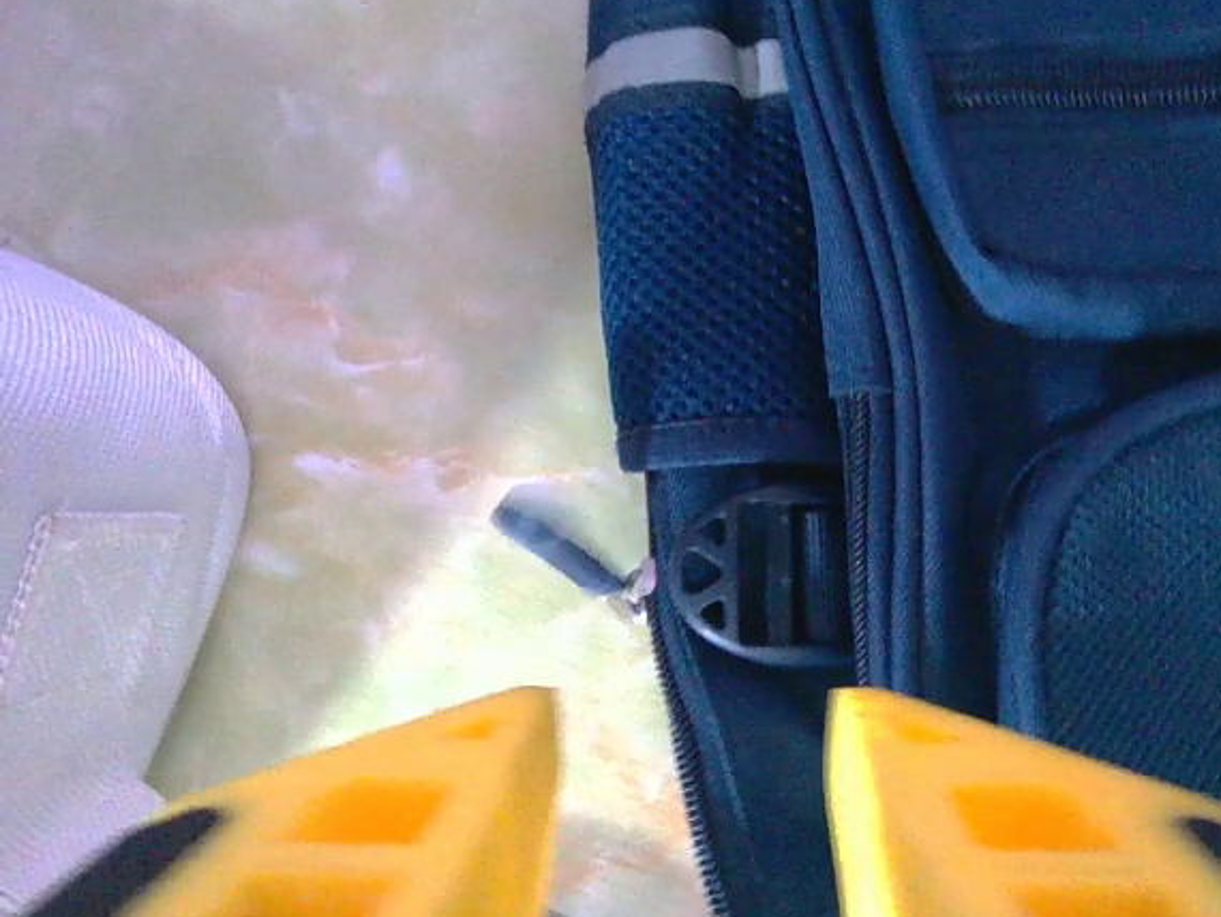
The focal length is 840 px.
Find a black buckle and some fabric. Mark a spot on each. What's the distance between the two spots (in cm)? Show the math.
Black buckle: pixel (759, 566), depth ~ 14.9 cm
Fabric: pixel (121, 436), depth ~ 15.3 cm
Offset in the image plane ~ 11.9 cm
Depth offset = 15.3 - 14.9 = 0.4 cm
Straight-line distance = sqrt(offset in the image plane**2 + depth offset**2) = sqrt(11.9**2 + 0.4**2) = 11.9 cm
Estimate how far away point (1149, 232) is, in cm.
13.3
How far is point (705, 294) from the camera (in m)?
0.150
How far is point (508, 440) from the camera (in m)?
0.192
